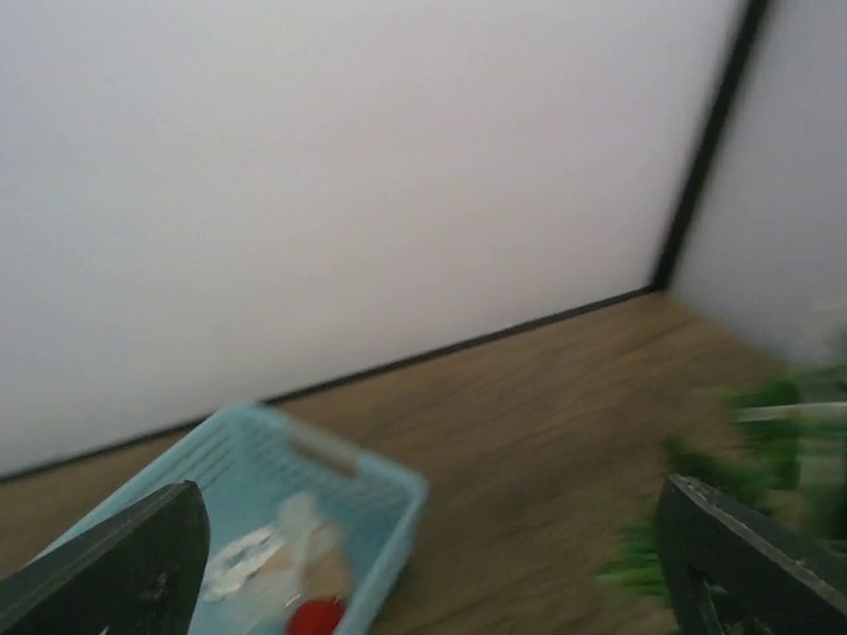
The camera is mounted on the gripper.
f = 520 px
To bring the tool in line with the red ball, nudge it left.
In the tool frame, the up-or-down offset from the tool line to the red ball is 26.6 cm down.
